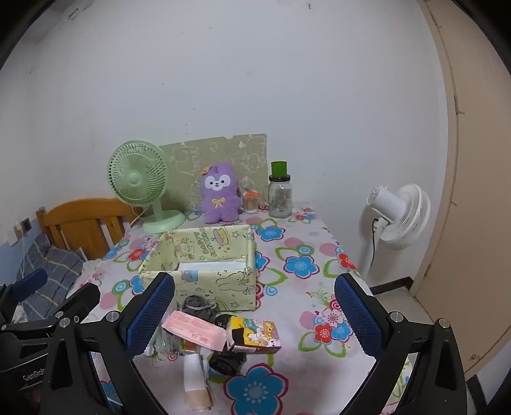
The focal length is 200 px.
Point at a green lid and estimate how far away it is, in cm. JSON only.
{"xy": [279, 167], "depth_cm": 60.9}
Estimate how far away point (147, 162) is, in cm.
50.2
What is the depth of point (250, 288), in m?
0.30
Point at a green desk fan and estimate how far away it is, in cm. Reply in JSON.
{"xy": [137, 166], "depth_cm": 49.5}
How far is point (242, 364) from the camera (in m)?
0.23
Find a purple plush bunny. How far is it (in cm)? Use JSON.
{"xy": [220, 203], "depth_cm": 64.9}
